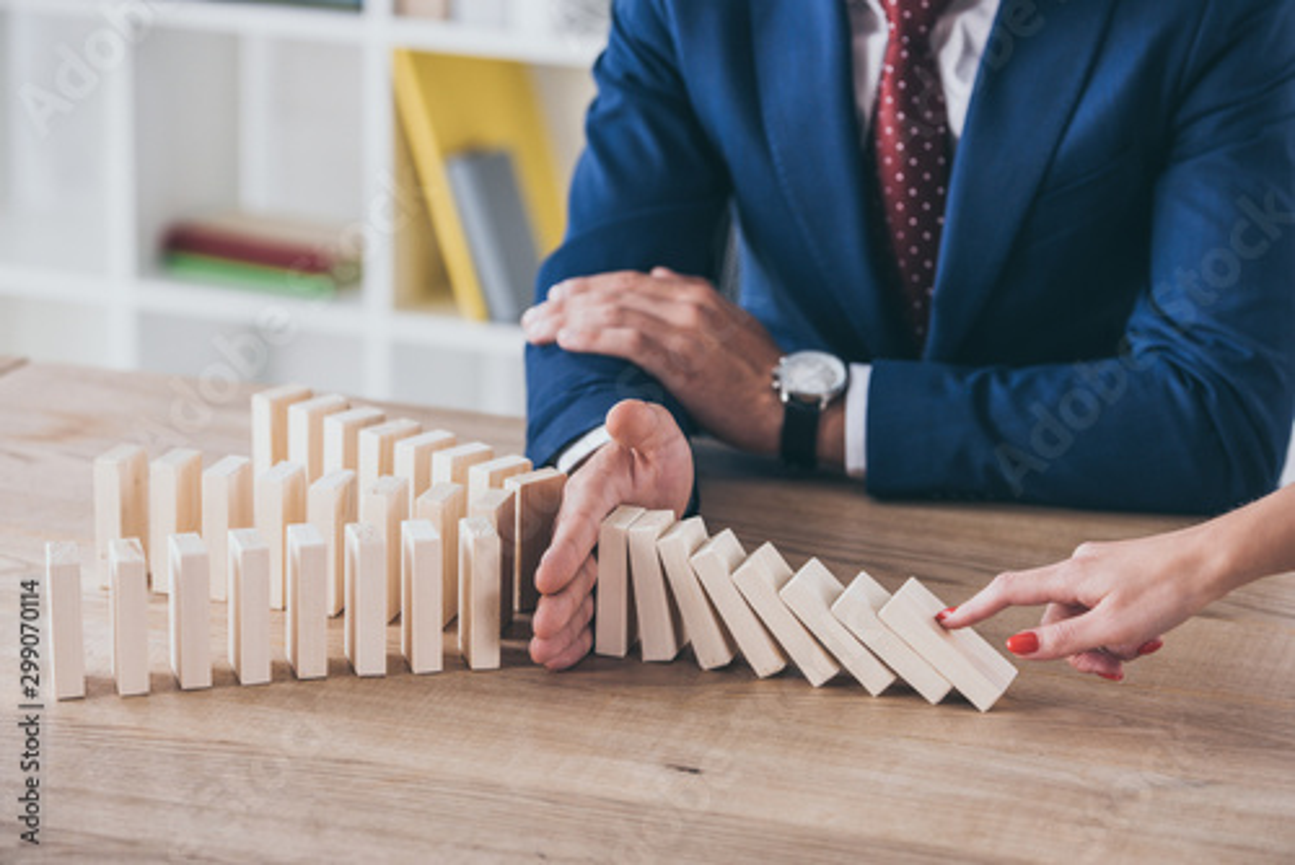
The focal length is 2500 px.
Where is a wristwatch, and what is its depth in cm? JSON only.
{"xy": [806, 402], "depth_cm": 147.3}
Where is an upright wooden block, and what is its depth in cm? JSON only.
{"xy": [190, 612], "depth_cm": 116.2}
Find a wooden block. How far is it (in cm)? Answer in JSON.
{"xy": [249, 607], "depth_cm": 116.6}
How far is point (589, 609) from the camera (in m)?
1.213
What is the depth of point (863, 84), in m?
1.567
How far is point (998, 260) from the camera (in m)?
1.520
